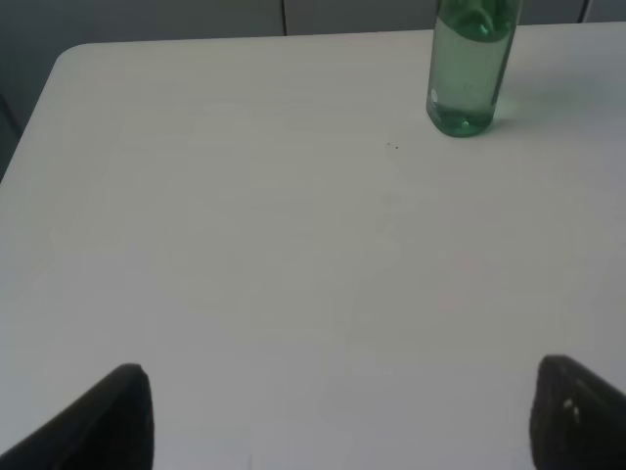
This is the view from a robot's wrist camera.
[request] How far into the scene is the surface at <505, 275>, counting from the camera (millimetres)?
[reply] 460 mm
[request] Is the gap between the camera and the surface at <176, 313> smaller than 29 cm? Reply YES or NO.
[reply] NO
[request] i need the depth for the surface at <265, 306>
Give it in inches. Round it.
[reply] 17 in
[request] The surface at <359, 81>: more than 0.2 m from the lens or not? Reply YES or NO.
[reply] YES
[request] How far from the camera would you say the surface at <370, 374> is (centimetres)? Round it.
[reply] 41 cm
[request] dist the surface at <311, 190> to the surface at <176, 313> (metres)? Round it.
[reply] 0.16 m
